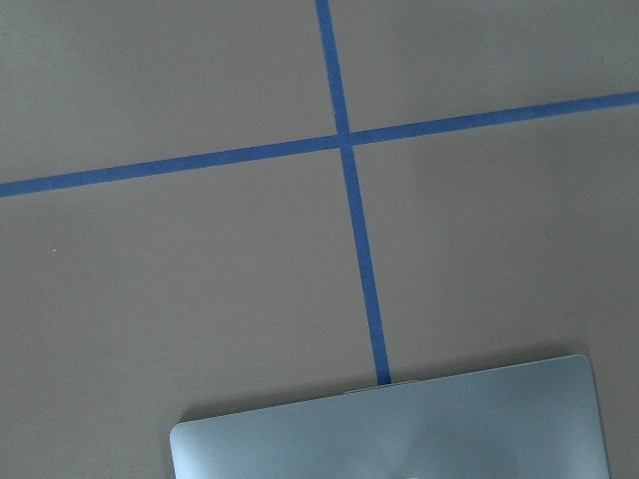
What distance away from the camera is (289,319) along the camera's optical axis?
34.3 cm

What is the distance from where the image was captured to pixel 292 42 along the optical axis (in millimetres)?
348

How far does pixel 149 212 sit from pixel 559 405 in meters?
0.331

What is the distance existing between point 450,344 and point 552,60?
23.0 cm

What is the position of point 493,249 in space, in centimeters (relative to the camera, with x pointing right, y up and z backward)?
(13.1, -0.6, -34.9)

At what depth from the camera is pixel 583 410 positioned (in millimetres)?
335

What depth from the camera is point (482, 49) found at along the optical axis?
35.2 centimetres

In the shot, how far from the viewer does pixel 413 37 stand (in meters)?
0.351

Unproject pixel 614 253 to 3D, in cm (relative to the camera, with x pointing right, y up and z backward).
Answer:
(22.4, -0.9, -35.1)

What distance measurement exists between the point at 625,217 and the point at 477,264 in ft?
0.394

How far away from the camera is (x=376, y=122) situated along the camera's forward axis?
34.9cm

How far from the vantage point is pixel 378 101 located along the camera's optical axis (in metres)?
0.349

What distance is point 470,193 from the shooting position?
35.0 cm

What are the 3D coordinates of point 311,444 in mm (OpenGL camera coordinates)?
(-6, -145, -331)

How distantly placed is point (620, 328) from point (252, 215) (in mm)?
291

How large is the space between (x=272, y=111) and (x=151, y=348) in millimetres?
197

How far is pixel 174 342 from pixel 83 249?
96mm

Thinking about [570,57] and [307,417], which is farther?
[570,57]

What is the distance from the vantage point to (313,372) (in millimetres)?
343
